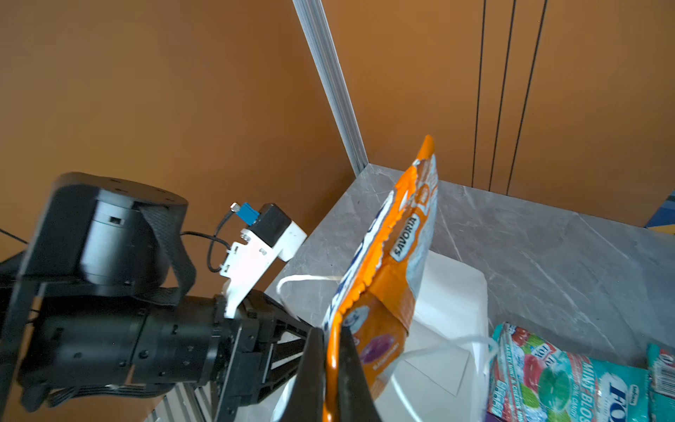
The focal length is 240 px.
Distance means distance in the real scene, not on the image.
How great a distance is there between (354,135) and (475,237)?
16.62 inches

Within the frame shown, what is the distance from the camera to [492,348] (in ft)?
1.204

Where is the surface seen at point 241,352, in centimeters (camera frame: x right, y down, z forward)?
(-6.6, 10.4, 17.8)

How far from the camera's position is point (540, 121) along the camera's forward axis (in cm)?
41.2

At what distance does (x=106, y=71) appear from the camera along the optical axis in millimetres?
352

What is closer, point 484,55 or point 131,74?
point 131,74

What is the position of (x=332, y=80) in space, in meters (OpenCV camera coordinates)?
(0.008, -0.306, 0.626)

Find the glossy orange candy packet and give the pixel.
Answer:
[398,251]

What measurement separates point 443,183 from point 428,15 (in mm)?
370

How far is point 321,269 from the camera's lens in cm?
61.1

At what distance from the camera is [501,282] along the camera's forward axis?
1.462 ft

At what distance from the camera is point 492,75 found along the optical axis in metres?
0.411

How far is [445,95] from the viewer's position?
486mm

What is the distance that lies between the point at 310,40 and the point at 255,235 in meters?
0.526

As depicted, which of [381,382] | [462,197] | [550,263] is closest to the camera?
[381,382]

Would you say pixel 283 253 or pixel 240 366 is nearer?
pixel 240 366

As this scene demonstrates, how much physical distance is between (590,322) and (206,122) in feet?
2.388

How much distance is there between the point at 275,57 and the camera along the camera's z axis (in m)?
0.520
